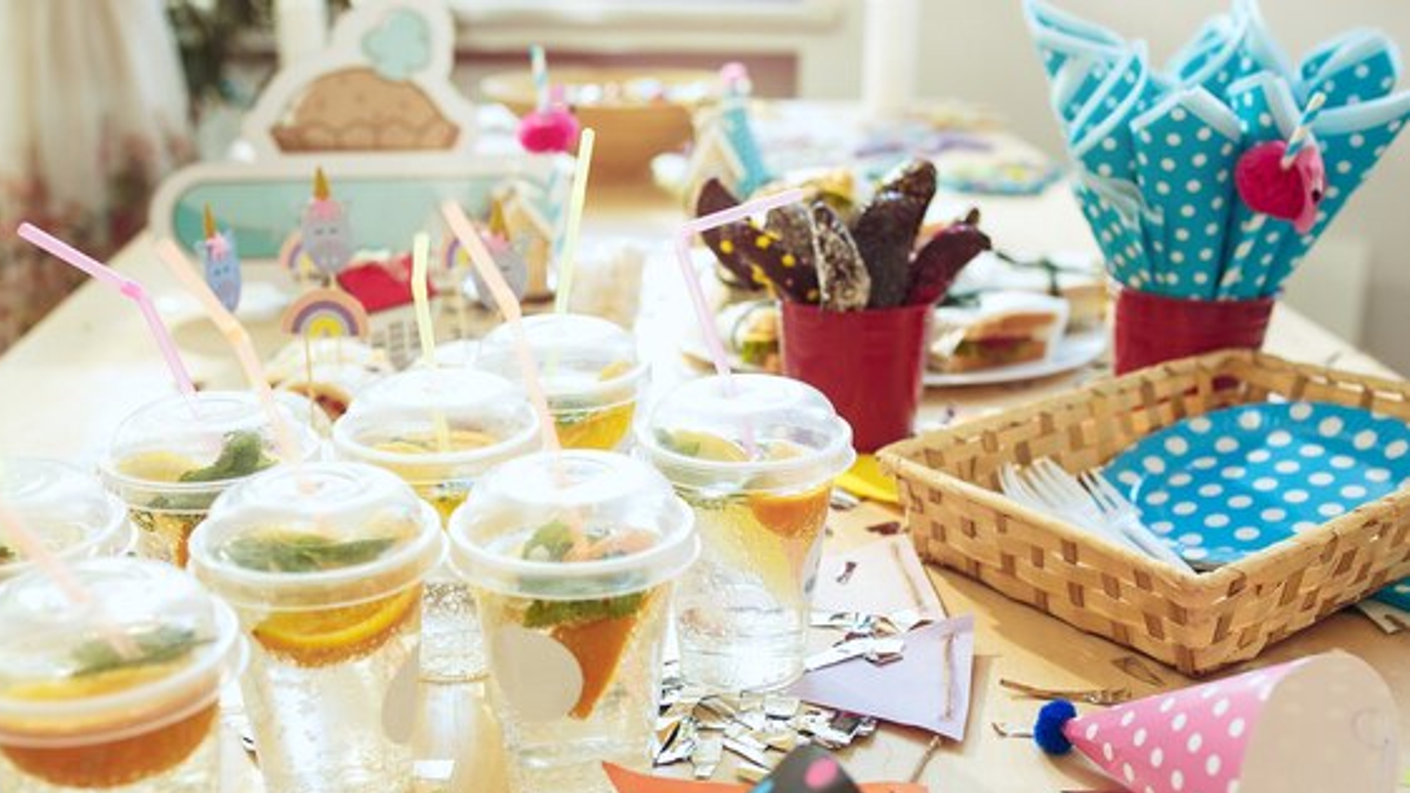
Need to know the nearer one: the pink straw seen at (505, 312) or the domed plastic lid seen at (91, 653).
The domed plastic lid
